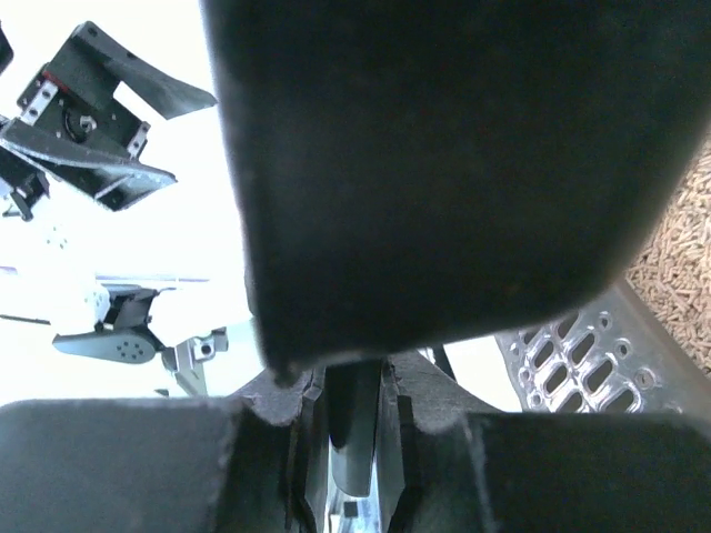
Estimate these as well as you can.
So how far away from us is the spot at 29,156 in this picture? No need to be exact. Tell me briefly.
The estimated depth of the spot at 29,156 from the camera is 33 centimetres.
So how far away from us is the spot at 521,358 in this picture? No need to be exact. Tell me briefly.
The estimated depth of the spot at 521,358 from the camera is 16 centimetres.
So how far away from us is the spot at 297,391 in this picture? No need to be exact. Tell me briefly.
The estimated depth of the spot at 297,391 from the camera is 8 centimetres.
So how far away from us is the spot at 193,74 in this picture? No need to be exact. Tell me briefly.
The estimated depth of the spot at 193,74 from the camera is 72 centimetres.
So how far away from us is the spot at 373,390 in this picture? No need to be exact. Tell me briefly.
The estimated depth of the spot at 373,390 from the camera is 10 centimetres.
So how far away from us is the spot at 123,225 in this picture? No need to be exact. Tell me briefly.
The estimated depth of the spot at 123,225 from the camera is 92 centimetres.
